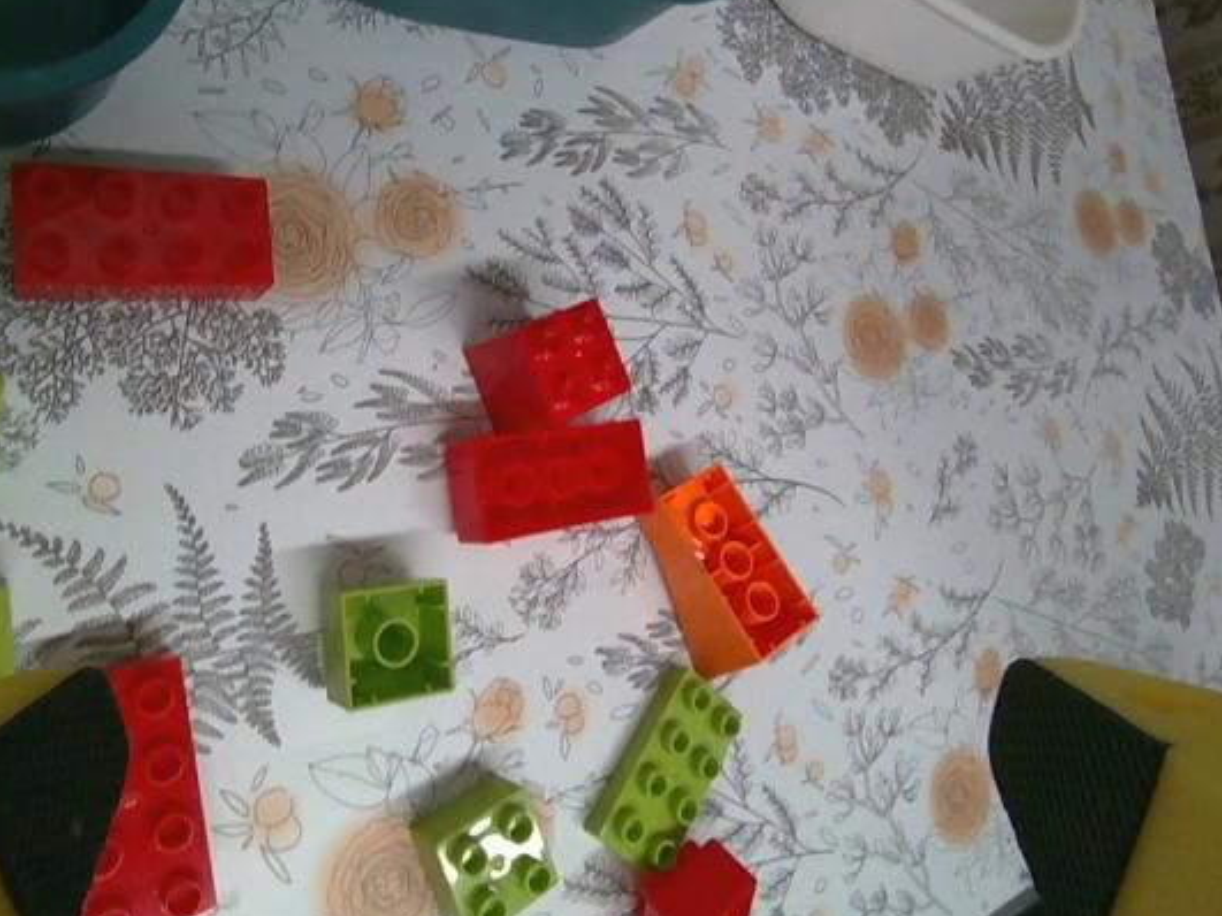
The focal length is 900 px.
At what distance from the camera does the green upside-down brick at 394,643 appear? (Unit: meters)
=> 0.252 m
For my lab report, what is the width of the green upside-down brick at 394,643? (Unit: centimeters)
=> 3.4 cm
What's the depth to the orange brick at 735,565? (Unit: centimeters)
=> 30.8 cm
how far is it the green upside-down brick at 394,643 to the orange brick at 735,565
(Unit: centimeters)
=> 12.2 cm
